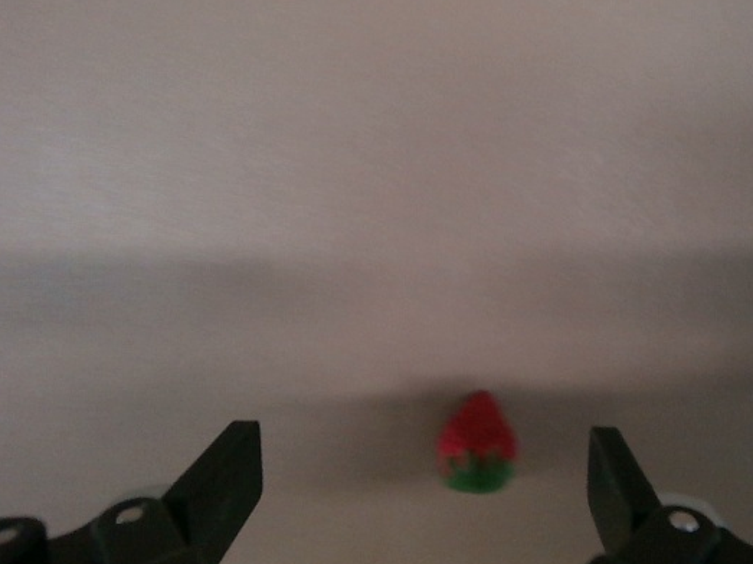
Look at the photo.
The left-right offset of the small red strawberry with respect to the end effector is 1.7 centimetres to the right.
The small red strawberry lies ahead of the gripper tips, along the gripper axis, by 5.2 centimetres.
